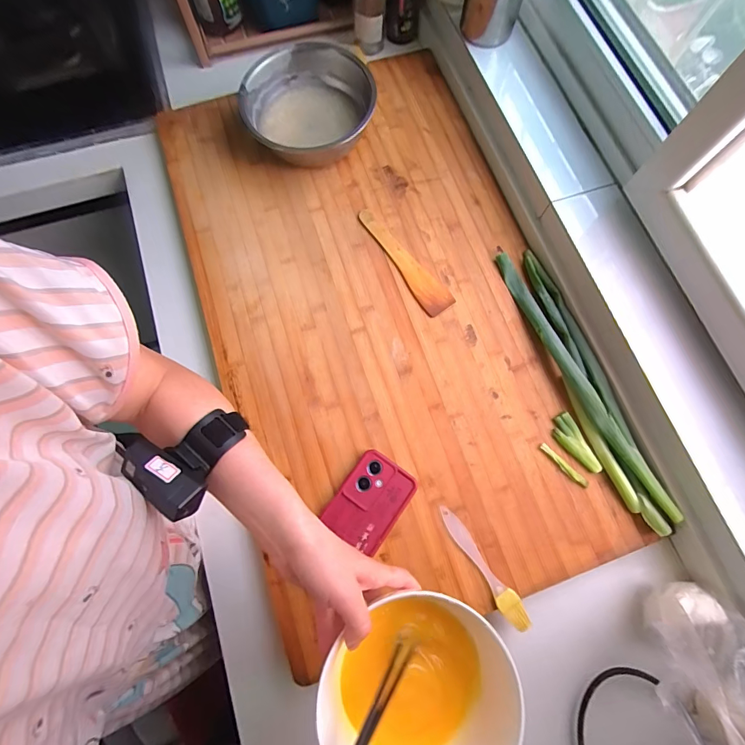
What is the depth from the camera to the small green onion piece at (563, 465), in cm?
49.8
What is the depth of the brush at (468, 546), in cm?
46.0
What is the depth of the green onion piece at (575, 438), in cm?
50.4
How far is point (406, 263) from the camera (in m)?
0.567
